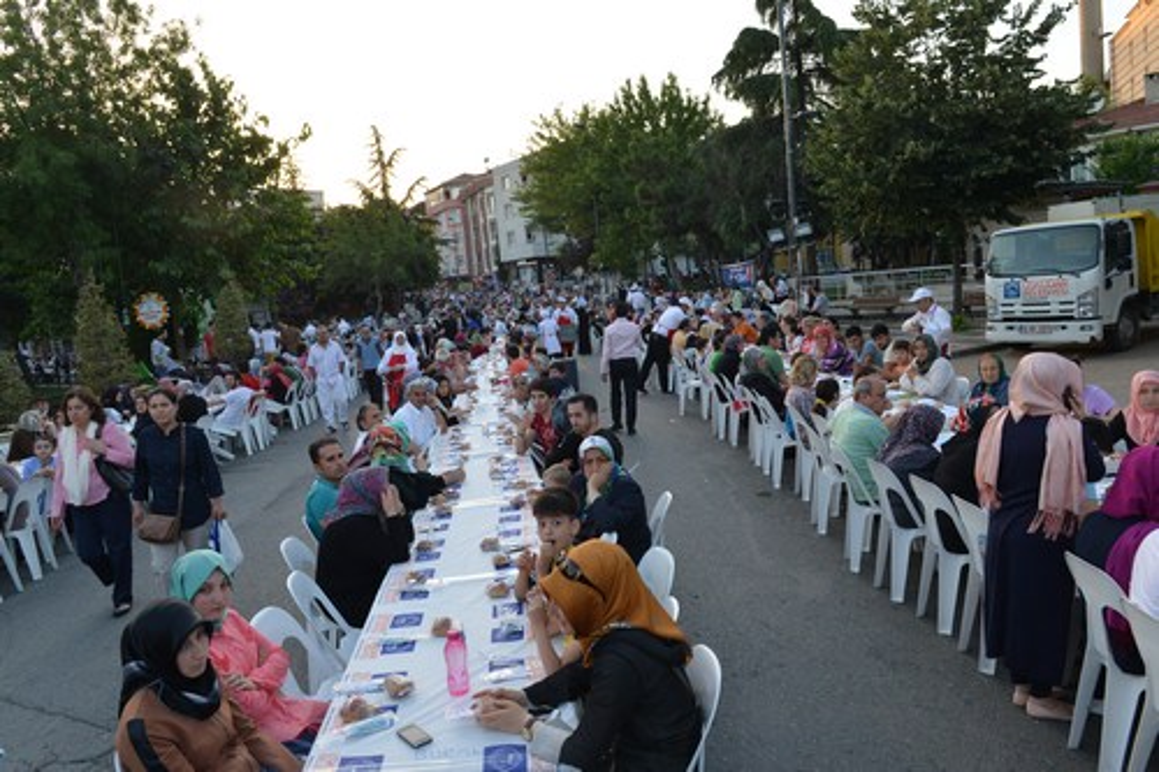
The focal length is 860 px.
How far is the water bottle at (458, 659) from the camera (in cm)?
350.8
